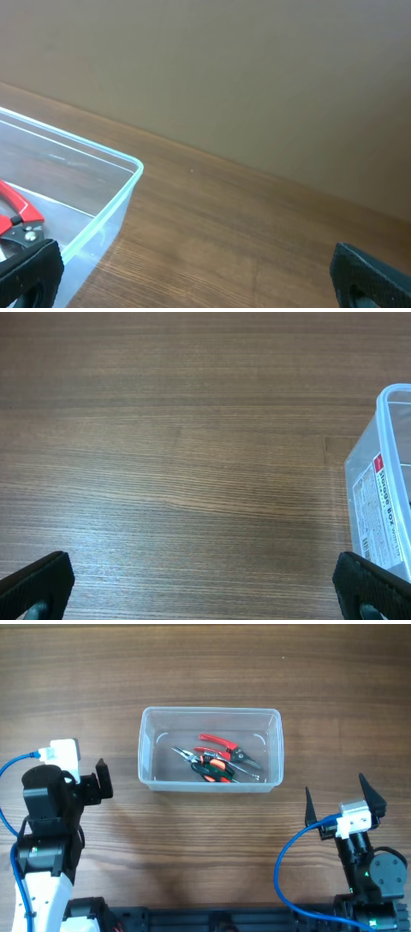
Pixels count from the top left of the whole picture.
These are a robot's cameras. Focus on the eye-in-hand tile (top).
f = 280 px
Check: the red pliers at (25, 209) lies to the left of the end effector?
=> Yes.
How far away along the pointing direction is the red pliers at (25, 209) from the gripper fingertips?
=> 0.187 meters.
